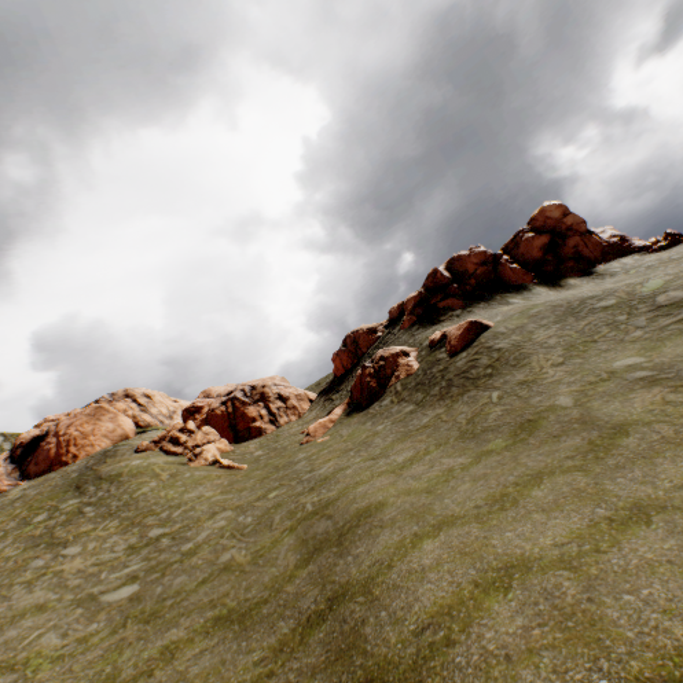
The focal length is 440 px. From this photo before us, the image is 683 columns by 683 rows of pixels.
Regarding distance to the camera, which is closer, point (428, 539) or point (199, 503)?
point (428, 539)

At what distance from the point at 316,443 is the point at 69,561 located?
13.4 metres

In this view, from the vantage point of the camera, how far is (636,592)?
590cm

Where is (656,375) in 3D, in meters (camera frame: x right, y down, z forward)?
(10.64, 1.19, 13.91)

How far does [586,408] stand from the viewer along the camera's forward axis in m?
13.8

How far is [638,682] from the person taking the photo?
15.5 ft

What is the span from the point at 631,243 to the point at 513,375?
2803 centimetres

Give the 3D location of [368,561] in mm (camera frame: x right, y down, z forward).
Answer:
(705, 5298, 10457)

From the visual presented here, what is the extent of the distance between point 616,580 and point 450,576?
2.92 meters

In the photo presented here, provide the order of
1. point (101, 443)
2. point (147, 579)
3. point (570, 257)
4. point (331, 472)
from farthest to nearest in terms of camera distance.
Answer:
point (101, 443) > point (570, 257) > point (331, 472) > point (147, 579)

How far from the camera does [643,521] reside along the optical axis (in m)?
7.66

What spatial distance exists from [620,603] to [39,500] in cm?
3409

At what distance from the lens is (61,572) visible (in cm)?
1980

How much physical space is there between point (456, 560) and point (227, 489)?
18.7 metres

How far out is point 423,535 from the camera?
1038cm

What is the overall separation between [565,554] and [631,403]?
771cm

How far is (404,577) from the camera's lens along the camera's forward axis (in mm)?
8829

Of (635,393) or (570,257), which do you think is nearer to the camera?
(635,393)

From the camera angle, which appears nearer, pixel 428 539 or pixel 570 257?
pixel 428 539

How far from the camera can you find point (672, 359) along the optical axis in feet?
47.6

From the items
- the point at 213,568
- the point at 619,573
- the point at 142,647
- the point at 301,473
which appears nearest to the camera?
the point at 619,573

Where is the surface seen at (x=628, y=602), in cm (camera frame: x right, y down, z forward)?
(403, 366, 576)

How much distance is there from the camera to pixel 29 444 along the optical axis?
44.5 meters
